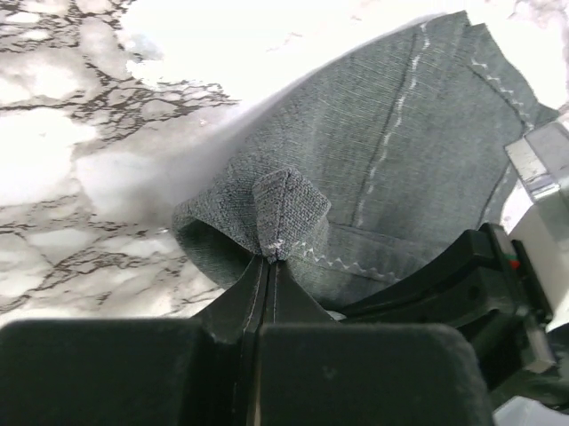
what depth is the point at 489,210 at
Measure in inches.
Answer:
12.9 inches
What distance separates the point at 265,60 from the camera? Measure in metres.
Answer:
0.171 metres
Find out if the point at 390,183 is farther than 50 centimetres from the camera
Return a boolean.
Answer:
false
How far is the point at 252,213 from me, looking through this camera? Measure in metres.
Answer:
0.156 metres
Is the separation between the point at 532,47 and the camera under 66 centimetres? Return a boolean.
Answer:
true
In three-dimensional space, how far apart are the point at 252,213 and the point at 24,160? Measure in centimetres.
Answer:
9.1 centimetres
